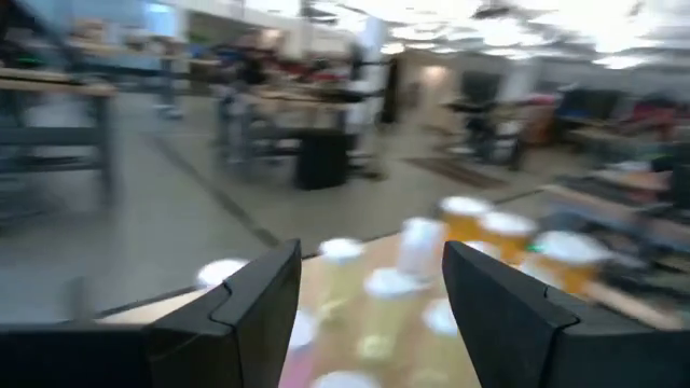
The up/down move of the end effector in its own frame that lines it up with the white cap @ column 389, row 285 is 7 cm down.
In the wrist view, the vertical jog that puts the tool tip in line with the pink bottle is 7 cm down.
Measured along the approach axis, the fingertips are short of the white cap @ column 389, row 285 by 9 cm.
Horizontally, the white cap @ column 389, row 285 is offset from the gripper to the right.
